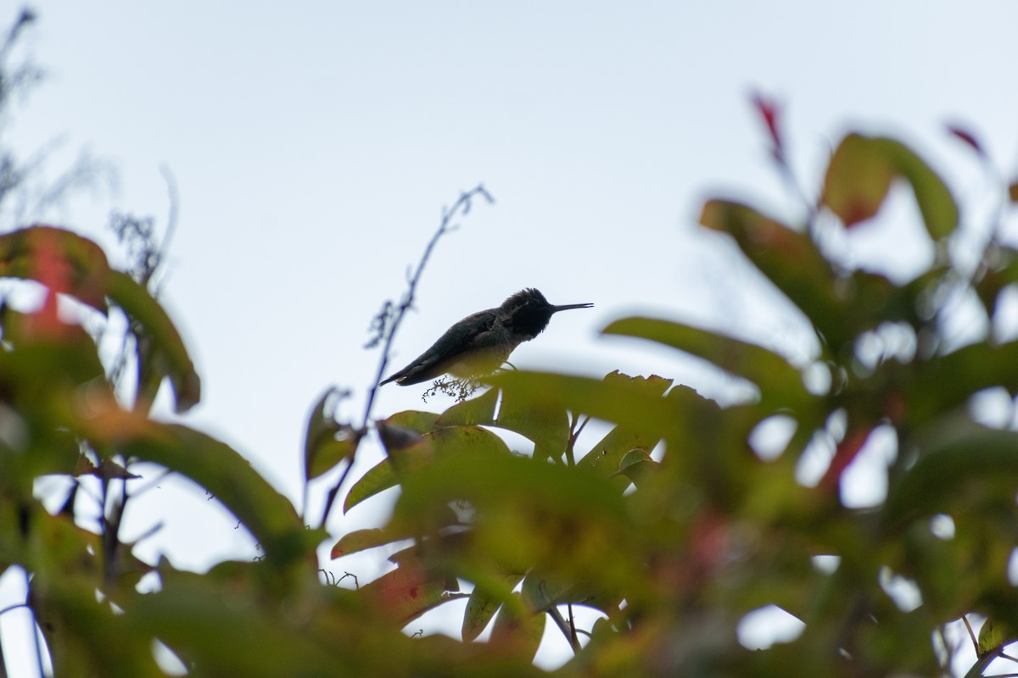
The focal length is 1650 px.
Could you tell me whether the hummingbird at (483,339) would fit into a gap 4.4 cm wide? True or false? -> true
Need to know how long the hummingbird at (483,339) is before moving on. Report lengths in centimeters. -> 9.7 cm
